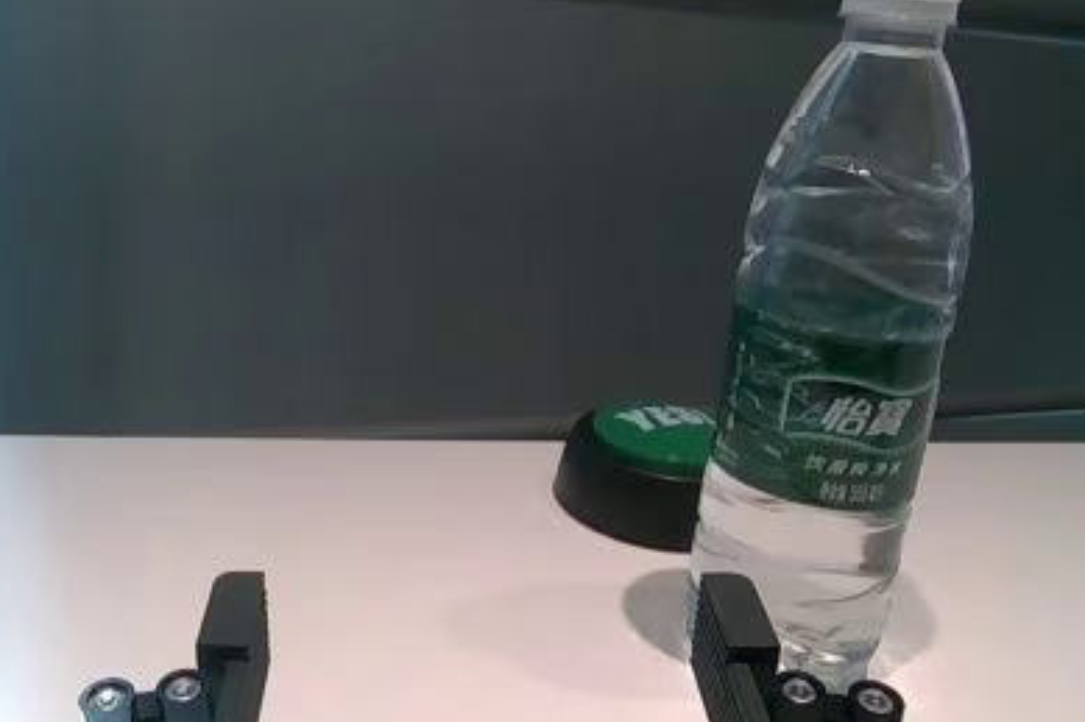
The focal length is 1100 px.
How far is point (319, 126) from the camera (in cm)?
95.8
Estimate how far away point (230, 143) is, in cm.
93.8
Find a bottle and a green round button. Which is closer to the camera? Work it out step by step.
Bottle: at (854, 266), depth ≈ 29.8 cm
Green round button: at (654, 436), depth ≈ 44.7 cm
Compare the depths: 29.8 < 44.7
Answer: bottle
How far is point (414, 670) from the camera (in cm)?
33.9
